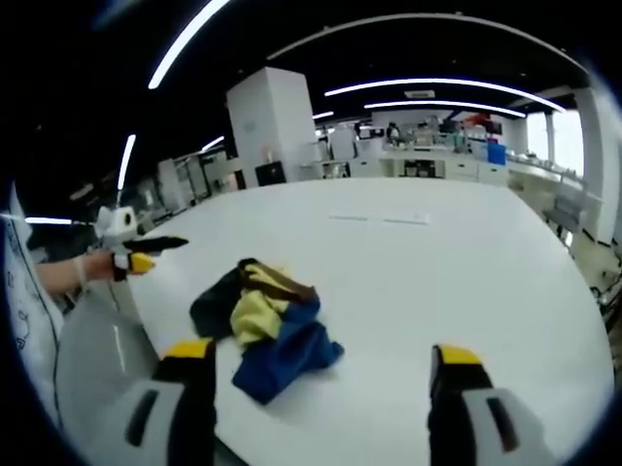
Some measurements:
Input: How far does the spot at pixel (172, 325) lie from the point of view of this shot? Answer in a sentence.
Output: The distance between the lens and the spot at pixel (172, 325) is 0.30 m.
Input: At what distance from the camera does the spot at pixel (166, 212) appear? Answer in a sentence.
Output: Measured from the camera, the spot at pixel (166, 212) is 4.41 m away.
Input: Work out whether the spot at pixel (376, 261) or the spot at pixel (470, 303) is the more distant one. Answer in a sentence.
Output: Between the spot at pixel (470, 303) and the spot at pixel (376, 261), the one that lies farther from the camera is the spot at pixel (376, 261).
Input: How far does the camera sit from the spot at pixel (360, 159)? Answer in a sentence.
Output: The distance between the camera and the spot at pixel (360, 159) comes out to 2.30 m.
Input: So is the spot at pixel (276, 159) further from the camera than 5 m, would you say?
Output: no
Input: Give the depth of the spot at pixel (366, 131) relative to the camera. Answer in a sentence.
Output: The scene depth at the spot at pixel (366, 131) is 5.01 m.
